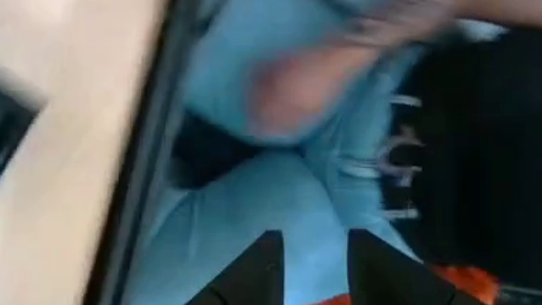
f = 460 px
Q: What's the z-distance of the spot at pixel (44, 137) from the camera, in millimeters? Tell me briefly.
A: Seen from the camera, the spot at pixel (44, 137) lies at a depth of 219mm.
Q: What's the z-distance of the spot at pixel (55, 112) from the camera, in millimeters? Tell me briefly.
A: Seen from the camera, the spot at pixel (55, 112) lies at a depth of 223mm.
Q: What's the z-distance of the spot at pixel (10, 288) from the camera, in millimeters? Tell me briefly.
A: Seen from the camera, the spot at pixel (10, 288) lies at a depth of 211mm.
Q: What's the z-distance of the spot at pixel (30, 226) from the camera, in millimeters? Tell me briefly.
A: Seen from the camera, the spot at pixel (30, 226) lies at a depth of 217mm.
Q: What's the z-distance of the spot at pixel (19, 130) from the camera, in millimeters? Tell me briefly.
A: Seen from the camera, the spot at pixel (19, 130) lies at a depth of 201mm.
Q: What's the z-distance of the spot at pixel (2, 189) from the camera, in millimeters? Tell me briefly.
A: Seen from the camera, the spot at pixel (2, 189) lies at a depth of 206mm.
